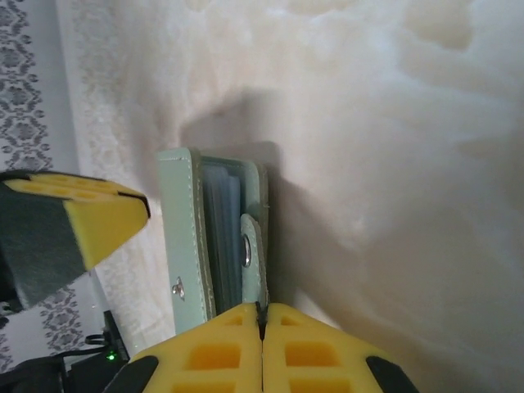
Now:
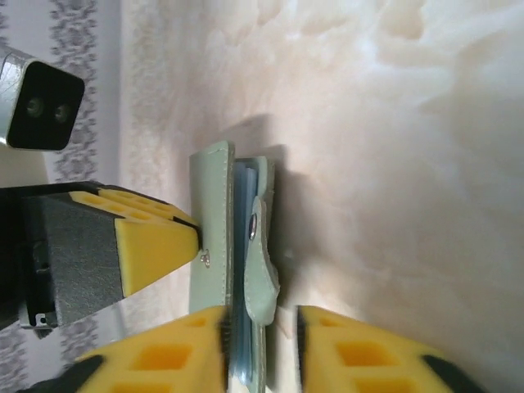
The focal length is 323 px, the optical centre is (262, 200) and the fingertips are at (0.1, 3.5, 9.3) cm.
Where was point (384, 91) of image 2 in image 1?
[406, 112]
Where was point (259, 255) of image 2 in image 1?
[258, 286]
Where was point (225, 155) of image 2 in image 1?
[189, 168]
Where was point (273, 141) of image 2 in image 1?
[261, 137]
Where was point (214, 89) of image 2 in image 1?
[176, 62]
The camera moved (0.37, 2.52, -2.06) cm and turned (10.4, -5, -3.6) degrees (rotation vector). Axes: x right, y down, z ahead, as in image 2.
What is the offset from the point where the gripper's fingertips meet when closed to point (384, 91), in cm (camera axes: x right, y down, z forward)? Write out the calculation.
Match in image 1: (406, 112)
Lens distortion: small
Corrected for the turn = (406, 112) rotated by (-10.4, 5, 3.6) degrees = (440, 180)
Parallax in y = 180 - 91 = 89 px
Pixels from centre = 180 - 200 = -20 px
Depth = (focal length * move down - pixels from centre * move ahead) / parallax = (323 * 2.52 - (-20) * (-2.06)) / 89 = (813.96 - 41.2) / 89 = 772.76 / 89 = 8.7 cm
Right of the camera = (x - centre x) * depth / focal length = (384 - 262) * 8.7 / 323 = 3.3 cm
Down from the camera = (y - centre y) * depth / focal length = (91 - 200) * 8.7 / 323 = -2.9 cm
Offset = (right, down, depth) - fingertips = (3.3, -2.9, 8.7) - (0.1, 3.5, 9.3) = (3.2, -6.4, -0.6) cm
Between the fingers? no
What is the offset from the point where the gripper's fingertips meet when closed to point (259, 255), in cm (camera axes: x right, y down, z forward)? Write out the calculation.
Match in image 1: (258, 286)
Lens distortion: small
Corrected for the turn = (258, 286) rotated by (-10.4, 5, 3.6) degrees = (279, 353)
Parallax in y = 353 - 255 = 98 px
Pixels from centre = 353 - 200 = 153 px
Depth = (focal length * move down - pixels from centre * move ahead) / parallax = (323 * 2.52 - 153 * (-2.06)) / 98 = (813.96 - (-315.18)) / 98 = 1129.14 / 98 = 11.5 cm
Right of the camera = (x - centre x) * depth / focal length = (259 - 262) * 11.5 / 323 = -0.1 cm
Down from the camera = (y - centre y) * depth / focal length = (255 - 200) * 11.5 / 323 = 2.0 cm
Offset = (right, down, depth) - fingertips = (-0.1, 2.0, 11.5) - (0.1, 3.5, 9.3) = (-0.2, -1.5, 2.2) cm
Between the fingers? no
